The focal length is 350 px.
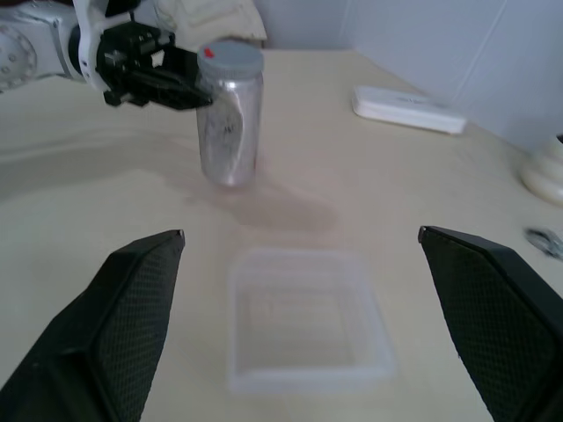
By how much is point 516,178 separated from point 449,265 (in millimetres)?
587

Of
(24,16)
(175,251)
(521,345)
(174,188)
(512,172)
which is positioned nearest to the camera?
(521,345)

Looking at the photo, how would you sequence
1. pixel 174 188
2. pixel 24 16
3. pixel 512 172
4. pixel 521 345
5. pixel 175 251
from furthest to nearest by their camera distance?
pixel 512 172 → pixel 174 188 → pixel 24 16 → pixel 175 251 → pixel 521 345

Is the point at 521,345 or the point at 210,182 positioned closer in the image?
the point at 521,345

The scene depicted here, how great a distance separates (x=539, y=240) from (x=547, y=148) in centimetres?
16.1

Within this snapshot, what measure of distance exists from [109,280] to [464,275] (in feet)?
0.253

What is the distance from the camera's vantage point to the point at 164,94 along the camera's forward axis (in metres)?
0.292

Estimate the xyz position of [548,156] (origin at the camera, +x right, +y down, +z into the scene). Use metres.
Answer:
(0.390, -0.075, 0.499)

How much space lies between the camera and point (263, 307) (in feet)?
0.983

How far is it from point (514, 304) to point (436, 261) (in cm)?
3.1

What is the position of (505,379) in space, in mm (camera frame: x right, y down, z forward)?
(43, 32, 65)

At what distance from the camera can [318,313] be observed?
0.304 m

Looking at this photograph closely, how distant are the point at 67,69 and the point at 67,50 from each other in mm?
16

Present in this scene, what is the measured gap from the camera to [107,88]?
0.301 meters

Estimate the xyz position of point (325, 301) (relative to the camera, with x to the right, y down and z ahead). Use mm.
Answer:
(42, 84, 314)

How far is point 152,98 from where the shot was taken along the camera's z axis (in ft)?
0.972

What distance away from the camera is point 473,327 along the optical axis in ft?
0.248

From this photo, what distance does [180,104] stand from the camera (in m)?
0.298

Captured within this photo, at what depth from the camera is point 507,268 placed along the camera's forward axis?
0.069 m

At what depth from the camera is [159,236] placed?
0.306 ft

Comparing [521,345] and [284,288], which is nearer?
[521,345]

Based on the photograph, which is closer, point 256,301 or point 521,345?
point 521,345

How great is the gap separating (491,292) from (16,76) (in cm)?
36.6
